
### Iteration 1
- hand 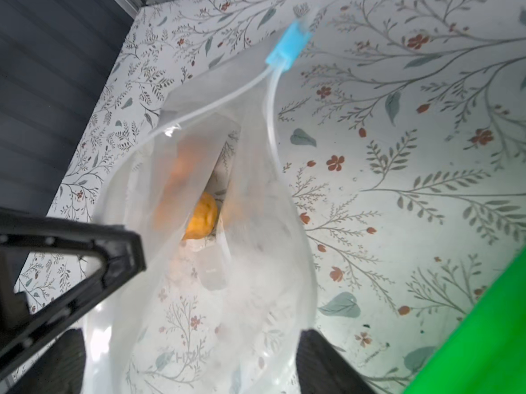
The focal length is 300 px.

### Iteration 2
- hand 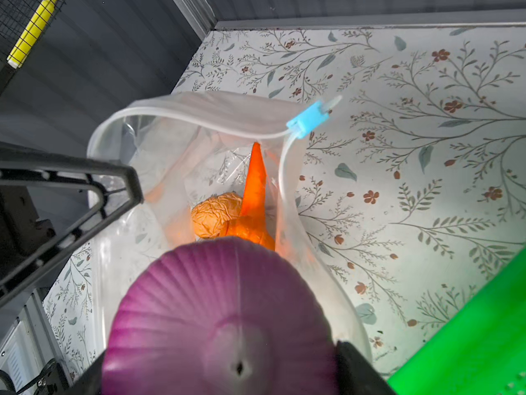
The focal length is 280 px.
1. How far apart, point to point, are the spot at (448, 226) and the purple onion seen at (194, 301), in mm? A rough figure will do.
Roughly 307 mm in a straight line.
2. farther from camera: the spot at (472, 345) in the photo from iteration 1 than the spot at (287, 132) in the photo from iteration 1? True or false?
False
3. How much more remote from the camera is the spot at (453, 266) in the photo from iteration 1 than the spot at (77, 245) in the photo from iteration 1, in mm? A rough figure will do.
166 mm farther.
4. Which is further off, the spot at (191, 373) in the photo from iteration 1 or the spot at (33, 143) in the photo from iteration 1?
I'd go with the spot at (33, 143) in the photo from iteration 1.
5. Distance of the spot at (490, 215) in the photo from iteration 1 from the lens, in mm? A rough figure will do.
Somewhere near 267 mm.
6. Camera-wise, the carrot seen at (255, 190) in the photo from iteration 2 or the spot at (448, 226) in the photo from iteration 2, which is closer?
The spot at (448, 226) in the photo from iteration 2 is nearer the lens.
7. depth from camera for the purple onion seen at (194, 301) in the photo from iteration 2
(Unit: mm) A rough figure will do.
73 mm, roughly.
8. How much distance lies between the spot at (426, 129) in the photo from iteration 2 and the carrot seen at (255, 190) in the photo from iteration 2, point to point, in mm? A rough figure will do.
approx 212 mm
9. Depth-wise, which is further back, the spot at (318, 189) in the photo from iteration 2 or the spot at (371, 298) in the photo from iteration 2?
Farther: the spot at (318, 189) in the photo from iteration 2
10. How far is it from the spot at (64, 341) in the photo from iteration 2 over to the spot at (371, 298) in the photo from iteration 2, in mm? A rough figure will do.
Roughly 539 mm in a straight line.
